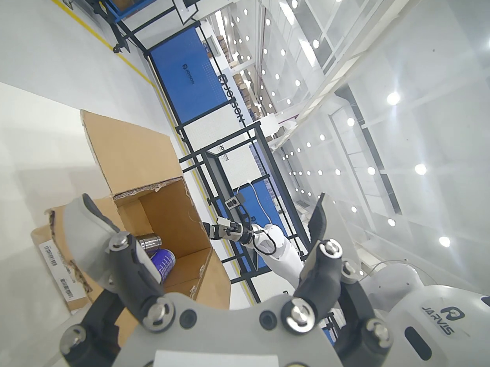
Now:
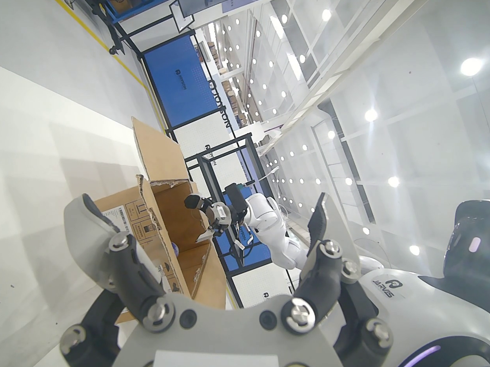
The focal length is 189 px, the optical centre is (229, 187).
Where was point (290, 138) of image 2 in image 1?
[306, 129]
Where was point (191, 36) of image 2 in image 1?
[197, 28]
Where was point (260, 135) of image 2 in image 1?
[275, 127]
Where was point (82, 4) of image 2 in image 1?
[82, 4]
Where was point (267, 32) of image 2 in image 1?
[277, 19]
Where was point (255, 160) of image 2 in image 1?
[266, 152]
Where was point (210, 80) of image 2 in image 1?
[220, 75]
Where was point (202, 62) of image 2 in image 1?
[211, 57]
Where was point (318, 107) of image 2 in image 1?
[335, 94]
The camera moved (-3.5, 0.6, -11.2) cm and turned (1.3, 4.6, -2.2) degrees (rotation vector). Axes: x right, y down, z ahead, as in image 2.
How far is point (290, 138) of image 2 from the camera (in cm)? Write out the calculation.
Same point in image 1: (306, 129)
Lens distortion: small
Corrected for the turn = (306, 129) rotated by (-1.3, -4.6, 2.2) degrees = (290, 138)
Parallax in x = 290 − 290 = 0 px, too small to triangulate
Estimated depth ≈ 637.2 cm
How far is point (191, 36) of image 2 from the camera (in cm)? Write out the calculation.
Same point in image 1: (197, 28)
Lens distortion: too large to triangulate
Estimated depth ≈ 335.6 cm
